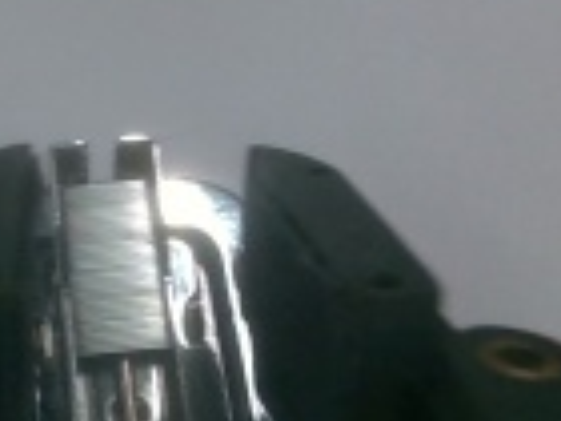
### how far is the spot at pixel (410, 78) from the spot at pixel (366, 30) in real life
0.013 m

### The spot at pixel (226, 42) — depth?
0.173 m

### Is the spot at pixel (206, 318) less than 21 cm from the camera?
yes

